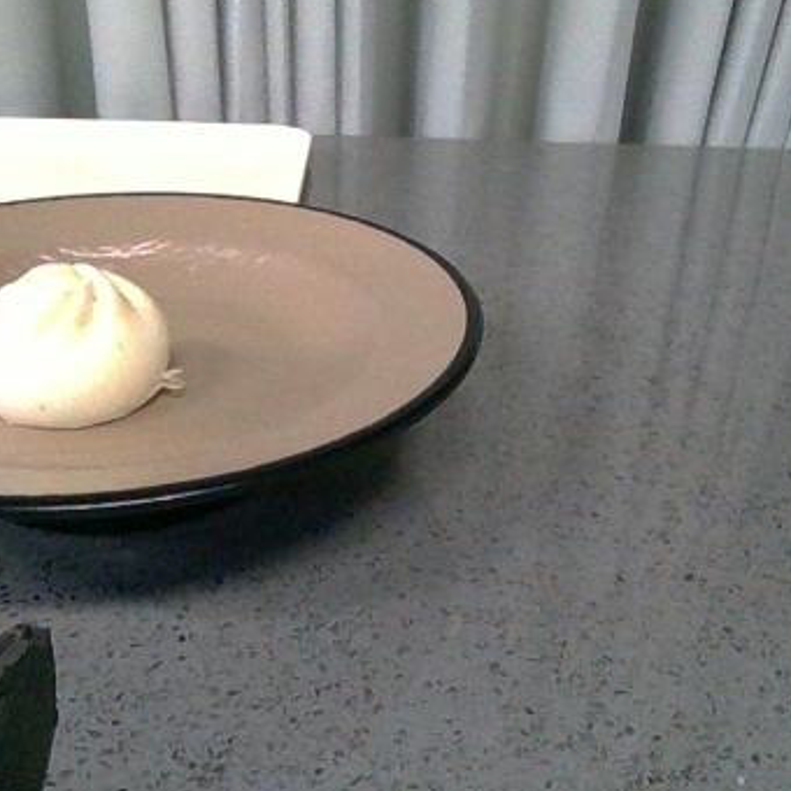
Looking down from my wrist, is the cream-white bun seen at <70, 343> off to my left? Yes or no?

Yes

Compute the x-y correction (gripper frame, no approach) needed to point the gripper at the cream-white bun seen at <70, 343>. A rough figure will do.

Move 8 cm left and 3 cm down.

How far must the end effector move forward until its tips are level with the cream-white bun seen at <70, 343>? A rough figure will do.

15 cm in the pointing direction.

